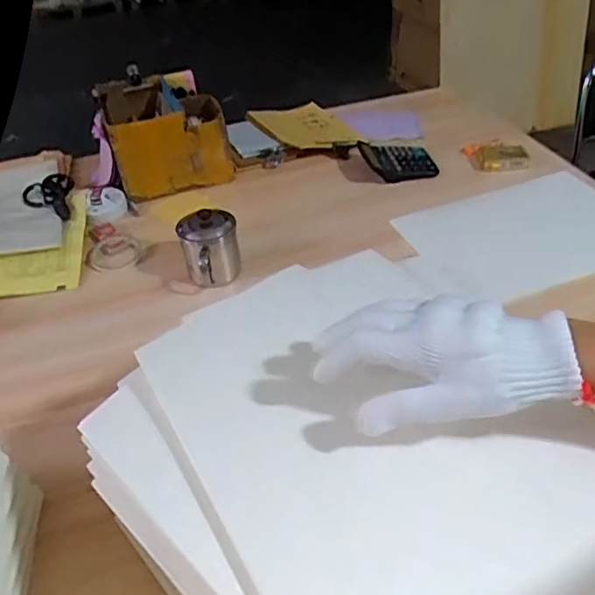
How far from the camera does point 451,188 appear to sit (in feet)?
3.895

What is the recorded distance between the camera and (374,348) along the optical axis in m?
0.391

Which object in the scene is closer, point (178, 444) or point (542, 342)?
point (542, 342)

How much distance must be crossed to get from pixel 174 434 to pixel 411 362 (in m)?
0.194

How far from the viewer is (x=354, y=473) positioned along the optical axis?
1.328 ft

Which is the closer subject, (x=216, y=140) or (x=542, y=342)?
(x=542, y=342)

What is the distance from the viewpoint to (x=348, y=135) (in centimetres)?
136.5

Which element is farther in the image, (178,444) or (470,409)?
(178,444)

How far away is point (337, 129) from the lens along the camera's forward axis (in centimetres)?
137.3

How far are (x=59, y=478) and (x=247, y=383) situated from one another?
341 millimetres

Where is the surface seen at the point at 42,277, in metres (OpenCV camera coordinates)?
(-0.421, -0.032, 0.967)

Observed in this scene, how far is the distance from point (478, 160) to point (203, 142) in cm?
54.2

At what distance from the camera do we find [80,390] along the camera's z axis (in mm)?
825

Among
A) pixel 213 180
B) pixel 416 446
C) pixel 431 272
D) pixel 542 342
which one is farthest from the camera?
pixel 213 180

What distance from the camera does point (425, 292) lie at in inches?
22.74

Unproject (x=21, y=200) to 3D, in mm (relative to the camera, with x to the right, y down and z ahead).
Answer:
(-535, -187, 1136)

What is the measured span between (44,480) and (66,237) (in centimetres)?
50.3

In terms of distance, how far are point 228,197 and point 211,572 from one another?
2.865 ft

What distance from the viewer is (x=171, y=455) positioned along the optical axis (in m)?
0.444

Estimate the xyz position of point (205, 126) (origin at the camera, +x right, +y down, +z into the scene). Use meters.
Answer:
(-0.178, -0.329, 1.128)

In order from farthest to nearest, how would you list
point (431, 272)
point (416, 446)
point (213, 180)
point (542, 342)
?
point (213, 180)
point (431, 272)
point (416, 446)
point (542, 342)

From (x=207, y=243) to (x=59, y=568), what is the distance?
48.9cm

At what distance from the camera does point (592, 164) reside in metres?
1.627
